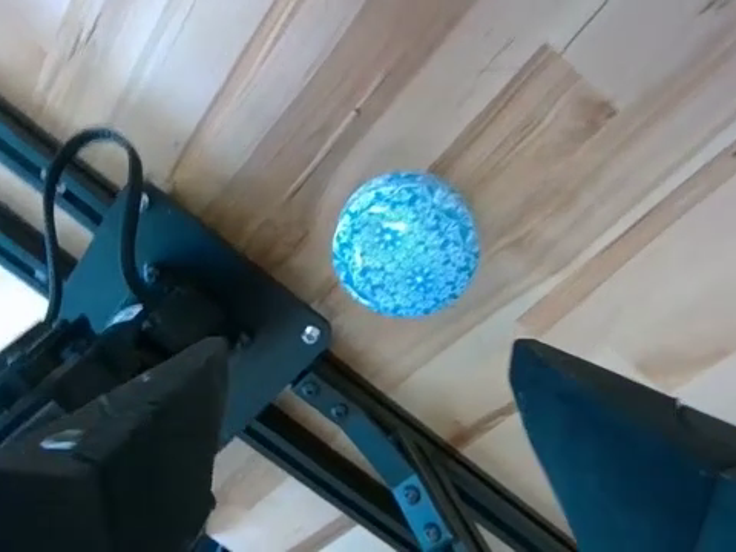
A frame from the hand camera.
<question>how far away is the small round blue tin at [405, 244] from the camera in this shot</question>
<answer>about 21.4 centimeters</answer>
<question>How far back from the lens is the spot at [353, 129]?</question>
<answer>about 24.3 centimeters</answer>
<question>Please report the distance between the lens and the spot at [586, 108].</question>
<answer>about 23.3 centimeters</answer>
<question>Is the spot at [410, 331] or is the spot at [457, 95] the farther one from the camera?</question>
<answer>the spot at [410, 331]</answer>
